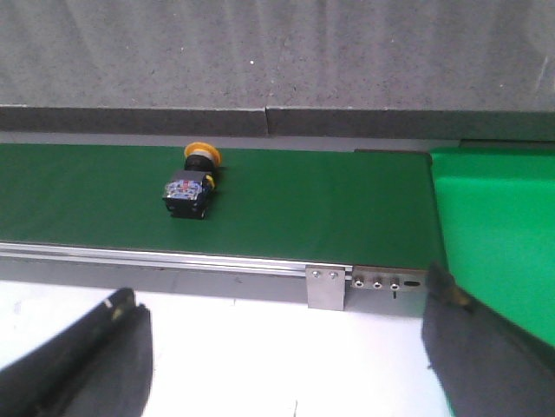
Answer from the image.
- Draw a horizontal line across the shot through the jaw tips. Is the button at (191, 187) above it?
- Yep.
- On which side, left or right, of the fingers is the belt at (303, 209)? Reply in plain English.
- Right, judging by the image.
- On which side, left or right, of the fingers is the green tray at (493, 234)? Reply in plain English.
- Right, judging by the image.
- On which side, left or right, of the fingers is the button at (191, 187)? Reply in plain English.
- Left, judging by the image.
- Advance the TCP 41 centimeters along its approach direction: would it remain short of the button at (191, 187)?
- nope
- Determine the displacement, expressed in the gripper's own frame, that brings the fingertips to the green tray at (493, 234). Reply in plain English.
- The gripper should go 22.3 centimeters to the right, 12.2 centimeters down and 31.2 centimeters forward.
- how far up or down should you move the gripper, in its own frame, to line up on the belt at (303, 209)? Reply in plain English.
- The TCP, moving up or down in the gripper's frame to center on the belt at (303, 209), needs to go 8.1 centimeters down.
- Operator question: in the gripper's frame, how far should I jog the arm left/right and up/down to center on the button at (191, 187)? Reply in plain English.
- In the gripper's own frame, pointing the fingers straight at the button at (191, 187) calls for a shift of 8.3 centimeters to the left and 5.9 centimeters down.
